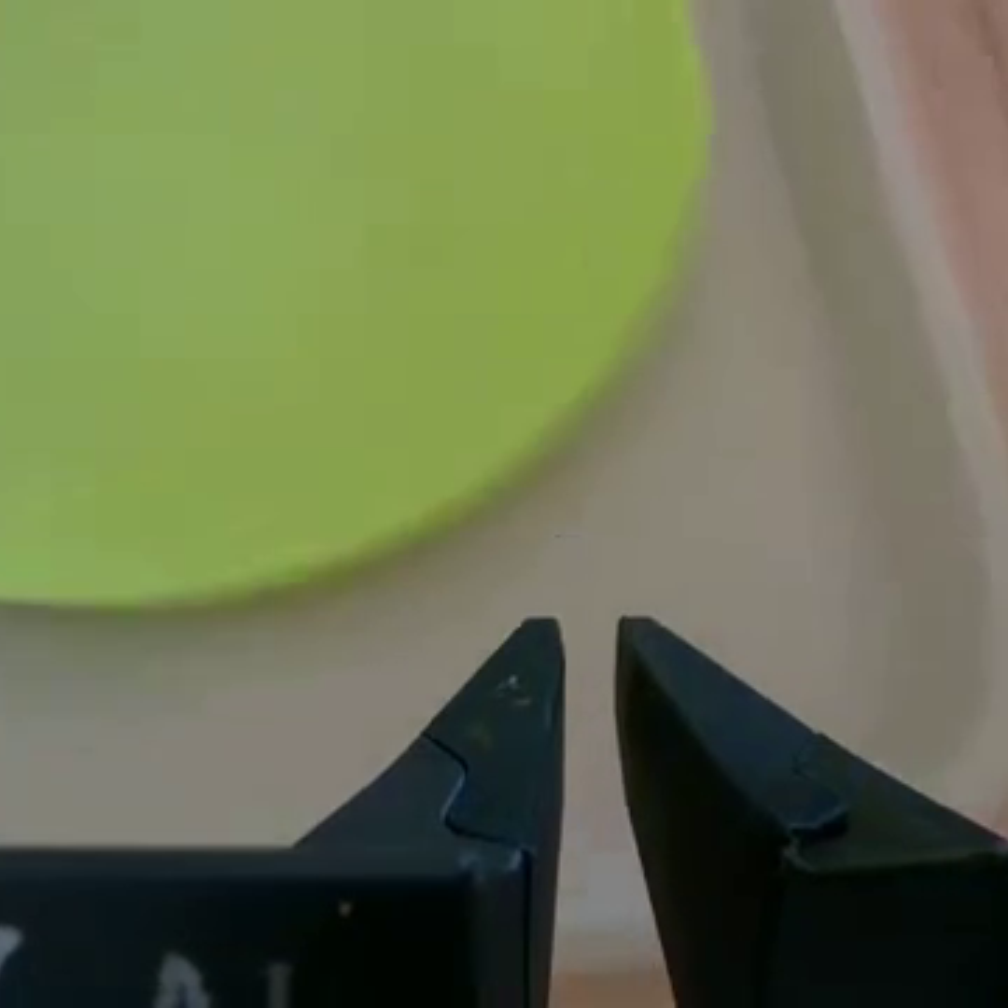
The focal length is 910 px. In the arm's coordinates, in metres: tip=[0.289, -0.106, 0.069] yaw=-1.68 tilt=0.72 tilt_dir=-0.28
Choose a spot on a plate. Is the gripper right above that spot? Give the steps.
Plate: at (163, 253)
Where the gripper would land: (501, 746)
Error right in the image ~ -0.078 m
Error up in the image ~ 0.108 m
Image right, in the arm's axes = (cos(yaw), sin(yaw)) = (cos(-1.68), sin(-1.68)) = (-0.109, -0.994)
Image up, in the arm's axes = (-sin(yaw), cos(yaw)) = (0.994, -0.109)
Move = error right * image right + error up * image up = -0.078 * (-0.109, -0.994) + 0.108 * (0.994, -0.109) = (0.116, 0.066) m
Goal = tip + move = (0.289, -0.106) + (0.116, 0.066) = (0.405, -0.040) m
Length of the move = sqrt(0.116**2 + 0.066**2) = 0.133 m
Lined up (within 0.02 m)? 0.133 >= 0.02, so no
